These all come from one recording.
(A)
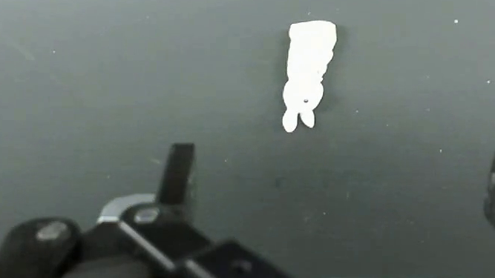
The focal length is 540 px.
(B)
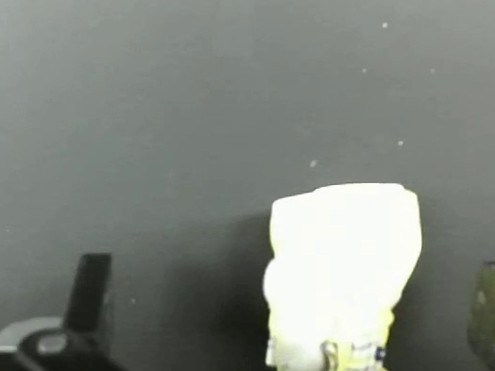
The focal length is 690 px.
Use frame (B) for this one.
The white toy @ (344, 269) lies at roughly 0.177 meters from the camera.
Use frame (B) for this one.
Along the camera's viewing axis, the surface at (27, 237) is 0.189 meters out.
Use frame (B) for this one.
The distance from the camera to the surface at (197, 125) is 0.191 meters.
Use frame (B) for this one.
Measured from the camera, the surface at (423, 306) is 0.203 meters away.
